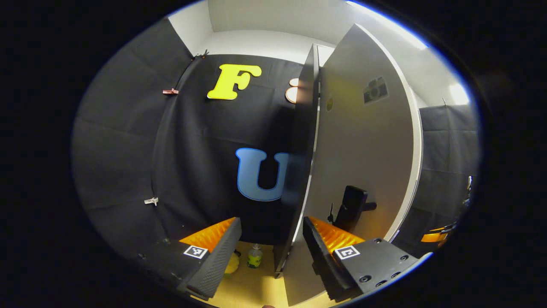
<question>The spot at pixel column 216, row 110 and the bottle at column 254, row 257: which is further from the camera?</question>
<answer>The spot at pixel column 216, row 110.</answer>
